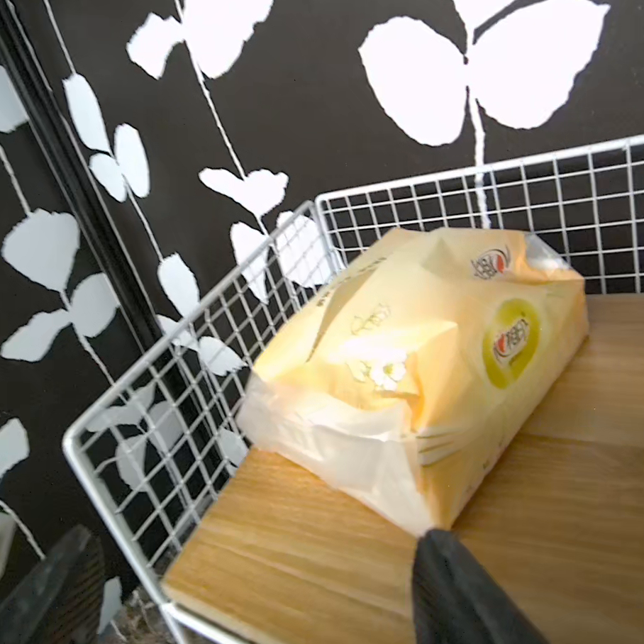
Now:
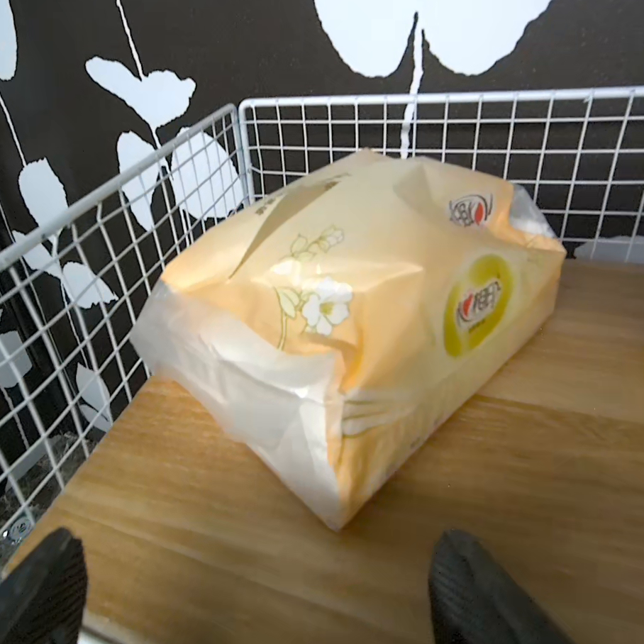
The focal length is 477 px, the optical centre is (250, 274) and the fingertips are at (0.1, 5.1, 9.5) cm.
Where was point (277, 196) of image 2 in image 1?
[336, 284]
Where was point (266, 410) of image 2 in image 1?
[357, 459]
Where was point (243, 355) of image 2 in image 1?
[331, 418]
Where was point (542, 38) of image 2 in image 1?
[594, 84]
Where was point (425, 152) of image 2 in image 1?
[482, 215]
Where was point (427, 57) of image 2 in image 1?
[485, 120]
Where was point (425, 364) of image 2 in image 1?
[478, 398]
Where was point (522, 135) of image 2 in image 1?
[571, 187]
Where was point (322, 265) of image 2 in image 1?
[378, 337]
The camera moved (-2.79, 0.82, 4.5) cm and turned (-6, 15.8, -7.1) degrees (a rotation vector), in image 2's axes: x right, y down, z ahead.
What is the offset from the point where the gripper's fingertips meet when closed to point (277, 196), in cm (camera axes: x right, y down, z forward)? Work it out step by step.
In image 1: (336, 284)
Lens distortion: small
With the camera's turn undone = (336, 284) rotated by (6, -15.8, 7.1) degrees = (205, 236)
Disparity in x = 205 − 277 = -72 px
Pixels from centre = 205 − 250 = -45 px
Depth = (focal length × move right − pixels from centre × move ahead) ÷ disparity = (477 × (-2.79) − (-45) × 4.5) ÷ (-72) = (-1330.83 − (-202.5)) ÷ (-72) = -1128.33 ÷ (-72) = 15.7 cm
Right of the camera ≈ 0.9 cm
Down from the camera ≈ -2.4 cm
Offset = (right, down, depth) − fingertips = (0.9, -2.4, 15.7) − (0.1, 5.1, 9.5) = (0.8, -7.5, 6.2) cm
Between the fingers? no
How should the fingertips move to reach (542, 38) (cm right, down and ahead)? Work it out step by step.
In image 1: (594, 84)
Lens distortion: small
With the camera's turn undone = (594, 84) rotated by (6, -15.8, 7.1) degrees = (453, 89)
Disparity in x = 453 − 542 = -89 px
Pixels from centre = 453 − 250 = 203 px
Depth = (focal length × move right − pixels from centre × move ahead) ÷ disparity = (477 × (-2.79) − 203 × 4.5) ÷ (-89) = (-1330.83 − 913.5) ÷ (-89) = -2244.33 ÷ (-89) = 25.2 cm
Right of the camera ≈ 15.5 cm
Down from the camera ≈ -11.6 cm
Offset = (right, down, depth) − fingertips = (15.5, -11.6, 25.2) − (0.1, 5.1, 9.5) = (15.4, -16.7, 15.7) cm
Between the fingers? no
